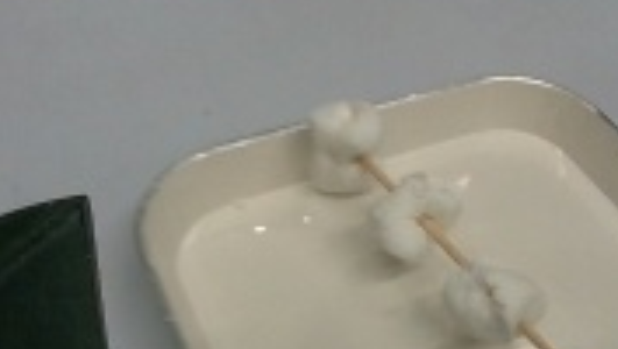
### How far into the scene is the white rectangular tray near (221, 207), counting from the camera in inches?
8.9 inches.

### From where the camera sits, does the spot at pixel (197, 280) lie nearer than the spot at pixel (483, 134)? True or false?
True.

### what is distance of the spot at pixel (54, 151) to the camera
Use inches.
9.7 inches.

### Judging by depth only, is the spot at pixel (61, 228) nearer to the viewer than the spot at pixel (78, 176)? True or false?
True.

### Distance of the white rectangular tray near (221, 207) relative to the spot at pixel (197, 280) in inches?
1.0 inches.

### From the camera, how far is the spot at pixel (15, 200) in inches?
9.1 inches.

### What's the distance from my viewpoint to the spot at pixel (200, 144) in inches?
9.8 inches.

